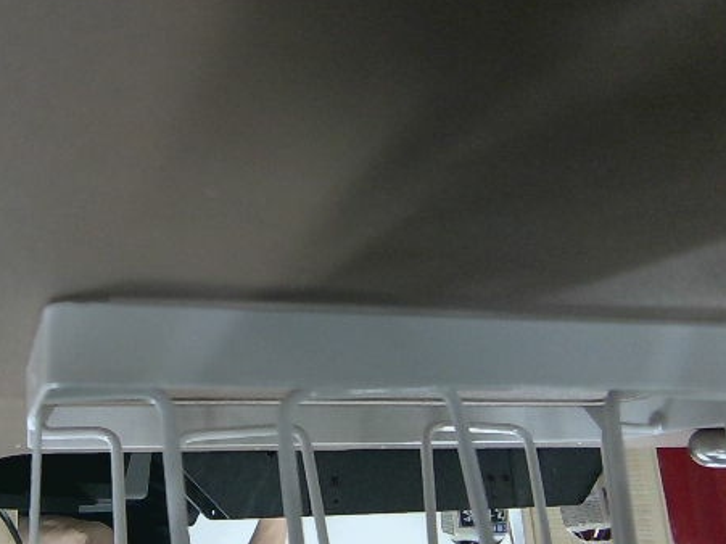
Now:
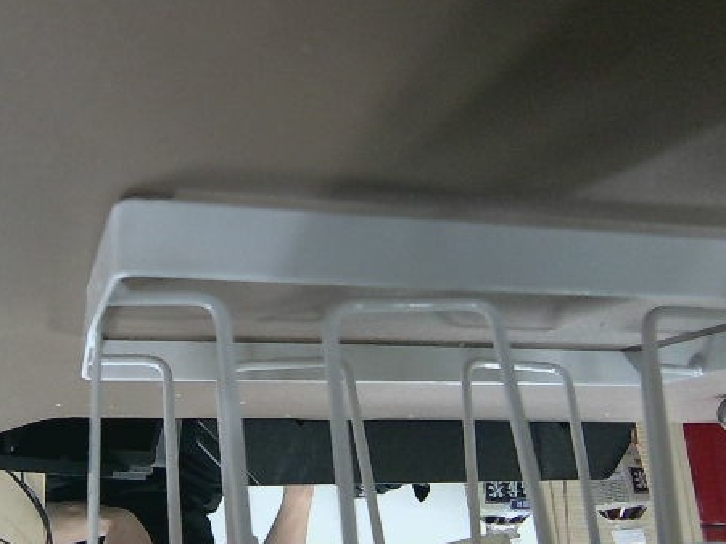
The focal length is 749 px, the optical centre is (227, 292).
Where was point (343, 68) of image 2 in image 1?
[254, 203]
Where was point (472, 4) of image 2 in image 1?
[385, 153]
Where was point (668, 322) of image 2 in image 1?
[630, 387]
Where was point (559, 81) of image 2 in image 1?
[491, 211]
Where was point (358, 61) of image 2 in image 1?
[269, 198]
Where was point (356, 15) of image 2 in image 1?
[258, 163]
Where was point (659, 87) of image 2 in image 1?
[599, 215]
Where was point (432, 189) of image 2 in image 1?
[370, 292]
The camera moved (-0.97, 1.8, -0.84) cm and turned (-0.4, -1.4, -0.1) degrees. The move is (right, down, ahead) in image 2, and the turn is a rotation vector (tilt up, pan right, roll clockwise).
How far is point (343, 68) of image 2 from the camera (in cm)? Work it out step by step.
Match in image 1: (254, 203)
Lens distortion: small
Without the rotation = (254, 203) rotated by (0.4, 1.4, 0.1) degrees = (273, 198)
Parallax in y = 198 - 68 = 130 px
Pixels from centre = 198 - 292 = -94 px
Depth = (focal length · move down - pixels from centre · move ahead) / parallax = (749 · 1.8 - (-94) · (-0.84)) / 130 = (1348.2 - 78.96) / 130 = 1269.24 / 130 = 9.8 cm
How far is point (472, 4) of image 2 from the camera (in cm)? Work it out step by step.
Match in image 1: (385, 153)
Lens distortion: small
Without the rotation = (385, 153) rotated by (0.4, 1.4, 0.1) degrees = (405, 147)
Parallax in y = 147 - 4 = 143 px
Pixels from centre = 147 - 292 = -145 px
Depth = (focal length · move down - pixels from centre · move ahead) / parallax = (749 · 1.8 - (-145) · (-0.84)) / 143 = (1348.2 - 121.8) / 143 = 1226.4 / 143 = 8.6 cm
